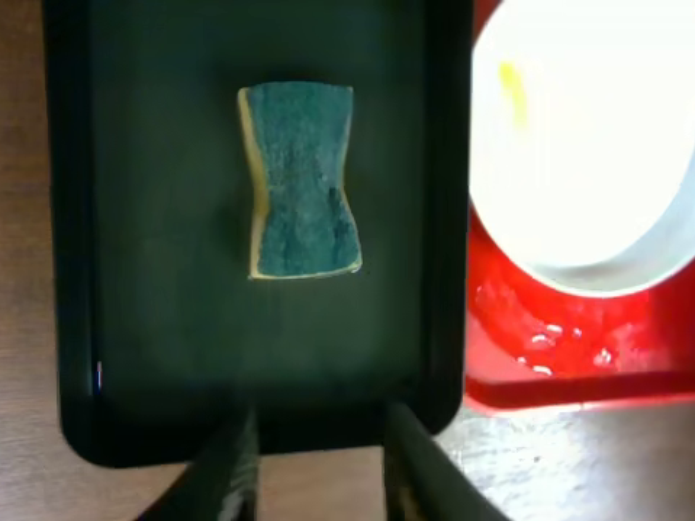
For my lab report, what is the width of the sponge? Measure in centimetres.
Answer: ~4.3 cm
how long the sponge in real life
Measure in centimetres.
Answer: ~9.1 cm
